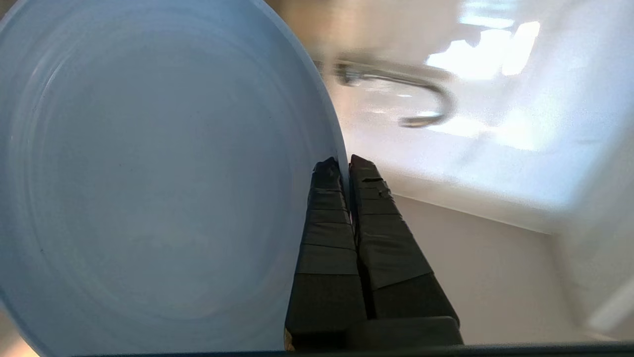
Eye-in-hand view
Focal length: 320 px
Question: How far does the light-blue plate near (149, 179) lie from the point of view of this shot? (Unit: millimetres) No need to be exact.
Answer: 146 millimeters.

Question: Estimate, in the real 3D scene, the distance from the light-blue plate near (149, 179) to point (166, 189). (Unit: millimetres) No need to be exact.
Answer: 9 millimeters.

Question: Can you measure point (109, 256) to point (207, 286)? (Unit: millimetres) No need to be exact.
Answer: 48 millimeters.

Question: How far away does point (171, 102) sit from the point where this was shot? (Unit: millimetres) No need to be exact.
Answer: 138 millimeters.

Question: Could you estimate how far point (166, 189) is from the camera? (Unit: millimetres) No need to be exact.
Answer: 147 millimeters.

